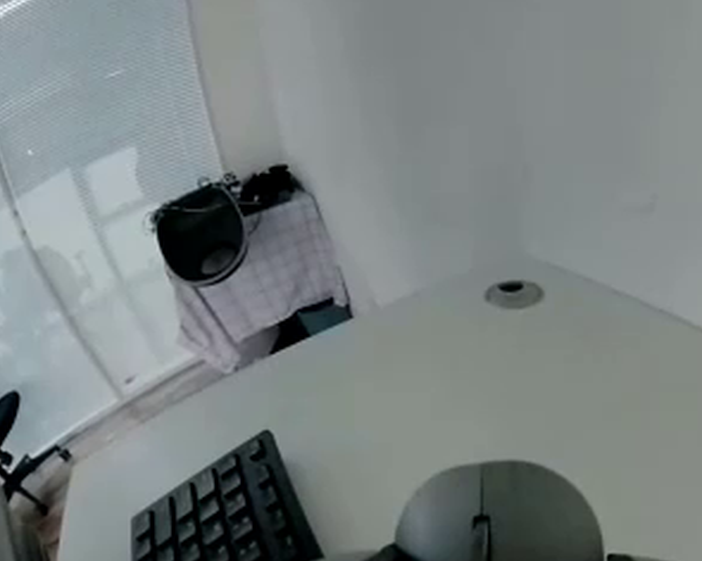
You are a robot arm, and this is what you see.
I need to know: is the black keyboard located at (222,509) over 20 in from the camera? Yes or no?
No
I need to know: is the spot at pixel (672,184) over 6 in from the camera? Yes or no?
Yes
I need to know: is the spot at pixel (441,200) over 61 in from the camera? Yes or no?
No
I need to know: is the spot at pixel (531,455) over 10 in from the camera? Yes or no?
No
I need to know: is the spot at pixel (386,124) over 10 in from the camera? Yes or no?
Yes
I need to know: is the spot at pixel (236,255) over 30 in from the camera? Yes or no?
Yes
